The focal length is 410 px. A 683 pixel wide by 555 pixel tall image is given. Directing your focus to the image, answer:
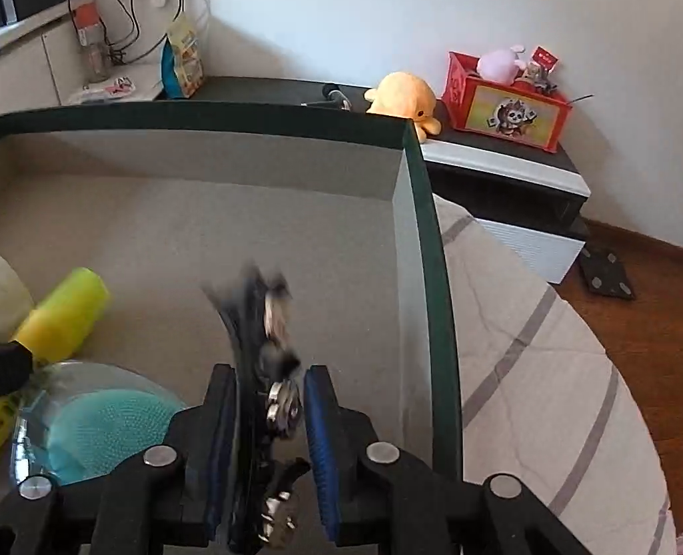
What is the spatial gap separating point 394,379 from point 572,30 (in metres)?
1.30

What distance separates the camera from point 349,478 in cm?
7.5

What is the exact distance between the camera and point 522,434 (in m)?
0.15

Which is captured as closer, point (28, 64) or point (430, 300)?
point (430, 300)

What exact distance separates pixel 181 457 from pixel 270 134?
18.3cm

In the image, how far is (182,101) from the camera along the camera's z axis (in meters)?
0.20

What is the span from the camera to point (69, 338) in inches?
5.42

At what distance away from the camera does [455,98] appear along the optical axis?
3.349 ft

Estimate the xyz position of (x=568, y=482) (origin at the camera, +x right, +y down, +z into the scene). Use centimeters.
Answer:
(10.2, 8.5, 14.1)

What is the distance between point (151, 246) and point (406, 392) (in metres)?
0.14

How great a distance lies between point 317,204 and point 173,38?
3.188ft

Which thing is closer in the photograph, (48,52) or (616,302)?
(48,52)

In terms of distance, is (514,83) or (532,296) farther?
(514,83)

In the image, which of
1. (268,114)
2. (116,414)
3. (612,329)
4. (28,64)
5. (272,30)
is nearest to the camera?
(116,414)

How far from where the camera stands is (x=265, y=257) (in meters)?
0.20

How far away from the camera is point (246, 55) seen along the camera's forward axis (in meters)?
1.07

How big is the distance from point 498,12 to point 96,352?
1245 mm

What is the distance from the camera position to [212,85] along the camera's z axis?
1.06m

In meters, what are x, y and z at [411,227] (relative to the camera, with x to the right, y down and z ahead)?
(0.032, -0.022, 0.182)

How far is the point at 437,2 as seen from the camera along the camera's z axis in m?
0.94

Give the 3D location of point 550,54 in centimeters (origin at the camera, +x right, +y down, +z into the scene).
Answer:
(65.7, -64.6, 98.0)

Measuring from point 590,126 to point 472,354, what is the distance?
4.507ft

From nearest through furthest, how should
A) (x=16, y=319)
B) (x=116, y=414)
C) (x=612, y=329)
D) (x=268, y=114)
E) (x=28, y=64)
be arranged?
(x=116, y=414)
(x=16, y=319)
(x=268, y=114)
(x=28, y=64)
(x=612, y=329)
